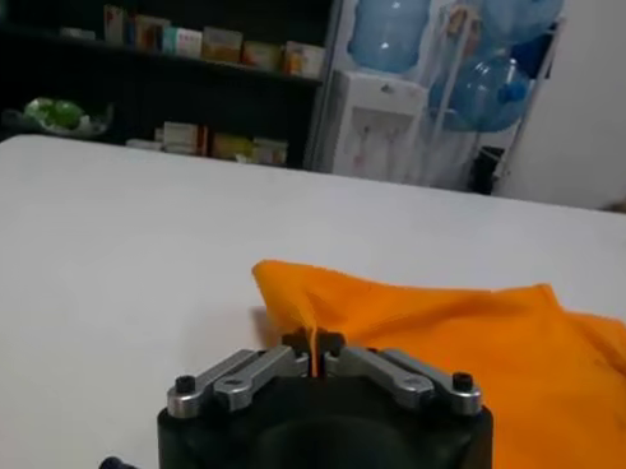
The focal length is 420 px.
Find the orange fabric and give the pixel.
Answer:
(325, 306)

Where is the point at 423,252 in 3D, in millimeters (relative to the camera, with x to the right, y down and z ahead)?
(114, 19, 440)

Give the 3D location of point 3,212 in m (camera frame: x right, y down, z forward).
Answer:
(-0.273, -0.020, 0.352)

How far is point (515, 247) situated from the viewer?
0.50 meters

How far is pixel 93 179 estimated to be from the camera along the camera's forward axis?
453mm

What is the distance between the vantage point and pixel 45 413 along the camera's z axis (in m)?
0.19

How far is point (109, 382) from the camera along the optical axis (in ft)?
0.71

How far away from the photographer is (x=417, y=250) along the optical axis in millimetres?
440

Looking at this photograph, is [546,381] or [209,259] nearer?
[546,381]

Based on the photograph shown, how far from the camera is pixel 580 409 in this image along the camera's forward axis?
0.25 m

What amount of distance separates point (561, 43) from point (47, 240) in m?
2.19

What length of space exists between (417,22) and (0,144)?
1420mm

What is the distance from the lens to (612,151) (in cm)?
214.1

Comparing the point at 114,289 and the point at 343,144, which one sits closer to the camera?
the point at 114,289

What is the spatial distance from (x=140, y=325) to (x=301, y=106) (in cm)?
166.9

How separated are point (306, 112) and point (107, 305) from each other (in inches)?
65.48

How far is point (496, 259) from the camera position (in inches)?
18.03

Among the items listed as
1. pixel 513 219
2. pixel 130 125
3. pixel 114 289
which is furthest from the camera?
pixel 130 125
